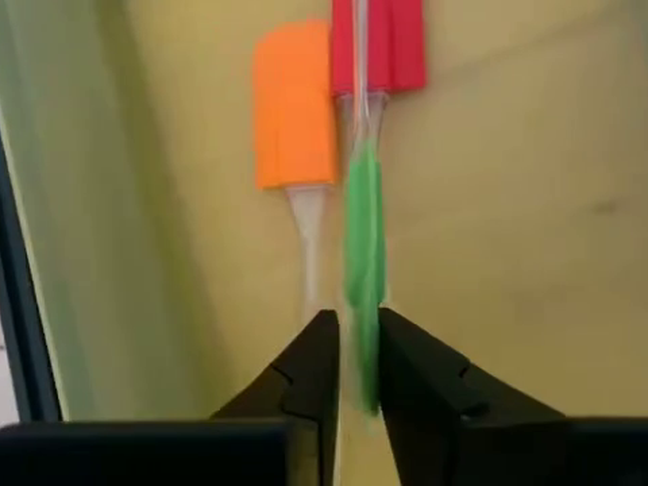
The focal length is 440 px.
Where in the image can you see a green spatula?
(361,257)

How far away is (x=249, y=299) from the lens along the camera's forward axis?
0.542 feet

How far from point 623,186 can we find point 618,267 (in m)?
0.025

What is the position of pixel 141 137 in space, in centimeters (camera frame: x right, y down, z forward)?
(-7.3, -4.2, 17.3)

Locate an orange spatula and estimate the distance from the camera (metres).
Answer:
(294,122), 0.153 metres

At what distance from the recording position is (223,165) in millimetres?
171

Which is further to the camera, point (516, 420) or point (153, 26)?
point (153, 26)

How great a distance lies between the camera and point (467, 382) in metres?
0.068

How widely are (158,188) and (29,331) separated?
0.084 m

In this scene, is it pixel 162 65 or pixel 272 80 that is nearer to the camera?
pixel 272 80

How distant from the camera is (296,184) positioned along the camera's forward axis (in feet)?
0.509

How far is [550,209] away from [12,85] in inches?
6.54

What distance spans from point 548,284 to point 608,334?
0.022m

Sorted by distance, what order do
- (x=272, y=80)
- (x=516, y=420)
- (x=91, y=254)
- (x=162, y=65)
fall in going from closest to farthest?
(x=516, y=420) < (x=91, y=254) < (x=272, y=80) < (x=162, y=65)

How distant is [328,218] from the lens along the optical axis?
157mm

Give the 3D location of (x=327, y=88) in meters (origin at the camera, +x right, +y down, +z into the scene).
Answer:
(0.001, -0.053, 0.151)

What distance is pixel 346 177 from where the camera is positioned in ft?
0.508

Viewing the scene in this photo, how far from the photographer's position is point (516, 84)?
143mm

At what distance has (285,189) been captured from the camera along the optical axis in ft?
0.529
